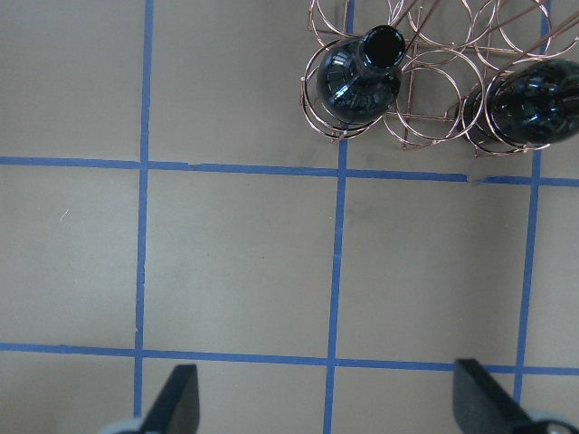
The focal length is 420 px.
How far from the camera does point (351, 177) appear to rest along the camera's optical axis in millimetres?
515

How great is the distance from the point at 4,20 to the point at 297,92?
36.9 centimetres

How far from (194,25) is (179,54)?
3.9 centimetres

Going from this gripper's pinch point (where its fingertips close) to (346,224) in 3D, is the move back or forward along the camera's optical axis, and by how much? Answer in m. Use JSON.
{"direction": "forward", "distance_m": 0.359}

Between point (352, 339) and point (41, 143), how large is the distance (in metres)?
0.458

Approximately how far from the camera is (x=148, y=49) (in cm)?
50.6

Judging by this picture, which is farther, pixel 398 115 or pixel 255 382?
pixel 255 382

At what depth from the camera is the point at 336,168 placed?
514 mm

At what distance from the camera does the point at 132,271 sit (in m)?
0.524

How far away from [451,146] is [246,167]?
0.830ft

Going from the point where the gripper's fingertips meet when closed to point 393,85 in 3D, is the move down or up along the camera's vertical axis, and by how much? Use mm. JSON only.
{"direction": "up", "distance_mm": 166}

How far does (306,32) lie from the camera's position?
504 mm

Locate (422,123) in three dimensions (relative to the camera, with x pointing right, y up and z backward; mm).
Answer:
(156, 111, -510)

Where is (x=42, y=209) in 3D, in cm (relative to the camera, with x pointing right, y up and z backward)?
(-31.4, 0.6, -52.0)

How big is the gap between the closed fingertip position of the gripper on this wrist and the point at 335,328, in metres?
0.379

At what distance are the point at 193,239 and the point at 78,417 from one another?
278 millimetres

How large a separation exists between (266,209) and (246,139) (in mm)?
89

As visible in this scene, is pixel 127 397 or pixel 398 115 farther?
pixel 127 397

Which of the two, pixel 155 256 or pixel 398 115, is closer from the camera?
pixel 398 115

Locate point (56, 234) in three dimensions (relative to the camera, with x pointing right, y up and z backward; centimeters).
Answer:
(-29.8, -2.5, -52.2)

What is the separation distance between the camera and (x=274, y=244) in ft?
1.709

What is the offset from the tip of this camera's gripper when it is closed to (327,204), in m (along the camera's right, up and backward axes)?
(0.029, 0.072, -0.358)

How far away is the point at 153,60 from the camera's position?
0.507m

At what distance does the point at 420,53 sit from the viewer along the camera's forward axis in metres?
0.506

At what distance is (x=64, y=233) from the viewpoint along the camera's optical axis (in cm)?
52.2
